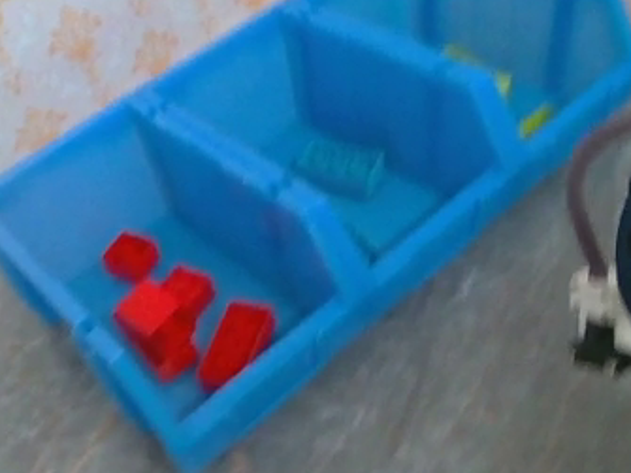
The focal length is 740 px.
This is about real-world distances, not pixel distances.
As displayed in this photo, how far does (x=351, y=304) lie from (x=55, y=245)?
243mm

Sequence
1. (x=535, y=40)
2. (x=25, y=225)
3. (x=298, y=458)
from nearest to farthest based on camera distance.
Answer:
(x=298, y=458)
(x=25, y=225)
(x=535, y=40)

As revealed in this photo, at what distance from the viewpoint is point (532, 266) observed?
0.54m

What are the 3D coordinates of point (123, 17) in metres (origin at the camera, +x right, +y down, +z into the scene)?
(-0.183, -0.206, 0.702)

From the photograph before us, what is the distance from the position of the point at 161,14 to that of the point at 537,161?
397mm

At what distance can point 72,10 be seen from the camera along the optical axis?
659 mm

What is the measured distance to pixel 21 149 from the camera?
0.67 metres

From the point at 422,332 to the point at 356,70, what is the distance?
0.21 meters

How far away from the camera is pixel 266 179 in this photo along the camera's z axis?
0.47 metres

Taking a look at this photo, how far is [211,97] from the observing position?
1.978 feet

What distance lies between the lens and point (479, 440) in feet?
1.47

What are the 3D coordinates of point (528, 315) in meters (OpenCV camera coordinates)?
(0.142, 0.054, 0.509)

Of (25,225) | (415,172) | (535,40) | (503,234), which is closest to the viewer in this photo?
(25,225)

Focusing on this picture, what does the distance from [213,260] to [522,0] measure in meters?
0.33

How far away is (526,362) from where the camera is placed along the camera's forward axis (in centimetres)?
48.2

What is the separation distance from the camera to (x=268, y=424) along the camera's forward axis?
1.544ft

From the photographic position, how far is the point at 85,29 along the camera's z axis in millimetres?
676

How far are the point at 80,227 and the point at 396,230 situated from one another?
24.4cm

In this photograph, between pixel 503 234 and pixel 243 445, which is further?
pixel 503 234

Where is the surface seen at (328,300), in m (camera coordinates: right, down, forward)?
(0.008, 0.042, 0.479)

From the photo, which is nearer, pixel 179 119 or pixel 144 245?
pixel 179 119

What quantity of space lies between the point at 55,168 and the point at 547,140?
0.35 metres
